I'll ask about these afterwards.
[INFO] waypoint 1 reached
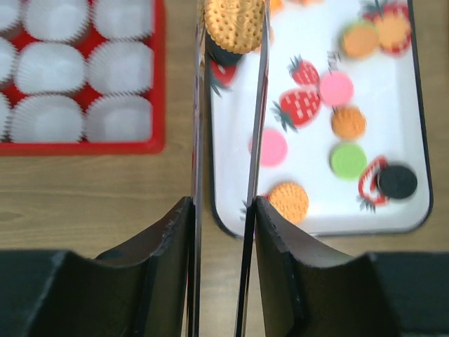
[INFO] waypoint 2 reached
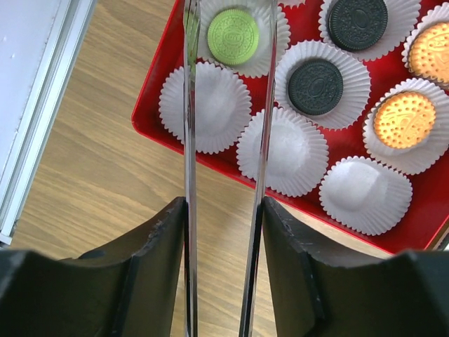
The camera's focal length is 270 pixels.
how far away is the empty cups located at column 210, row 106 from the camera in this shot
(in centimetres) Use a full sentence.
The camera is separated from the empty cups located at column 210, row 106 by 24.2 centimetres.
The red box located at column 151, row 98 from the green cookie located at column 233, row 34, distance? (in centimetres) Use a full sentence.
The red box located at column 151, row 98 and the green cookie located at column 233, row 34 sit about 8.4 centimetres from each other.
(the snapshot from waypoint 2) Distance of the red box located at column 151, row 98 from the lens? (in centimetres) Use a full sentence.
The depth of the red box located at column 151, row 98 is 21.6 centimetres.
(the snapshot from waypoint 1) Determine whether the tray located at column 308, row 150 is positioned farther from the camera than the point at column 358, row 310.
yep
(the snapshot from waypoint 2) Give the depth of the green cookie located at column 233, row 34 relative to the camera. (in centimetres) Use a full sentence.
The green cookie located at column 233, row 34 is at a depth of 22.0 centimetres.
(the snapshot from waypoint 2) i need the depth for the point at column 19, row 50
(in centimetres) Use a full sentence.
The point at column 19, row 50 sits 28.3 centimetres from the camera.
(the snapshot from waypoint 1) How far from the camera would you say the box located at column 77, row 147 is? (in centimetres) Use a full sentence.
In camera coordinates, the box located at column 77, row 147 has a depth of 27.7 centimetres.
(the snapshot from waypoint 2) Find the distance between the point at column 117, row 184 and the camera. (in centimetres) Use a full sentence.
The distance between the lens and the point at column 117, row 184 is 27.8 centimetres.
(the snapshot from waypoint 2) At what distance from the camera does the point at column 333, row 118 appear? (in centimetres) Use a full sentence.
Looking through the camera, the point at column 333, row 118 is about 23.1 centimetres away.
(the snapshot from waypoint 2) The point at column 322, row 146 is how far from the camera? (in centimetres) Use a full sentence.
The camera sees the point at column 322, row 146 at a depth of 23.4 centimetres.
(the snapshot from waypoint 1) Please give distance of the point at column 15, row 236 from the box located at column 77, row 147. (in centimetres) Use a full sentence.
The distance of the point at column 15, row 236 from the box located at column 77, row 147 is about 14.1 centimetres.
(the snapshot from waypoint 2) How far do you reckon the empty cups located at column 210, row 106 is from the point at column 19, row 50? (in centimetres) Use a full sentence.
Going straight from the empty cups located at column 210, row 106 to the point at column 19, row 50 covers 21.6 centimetres.
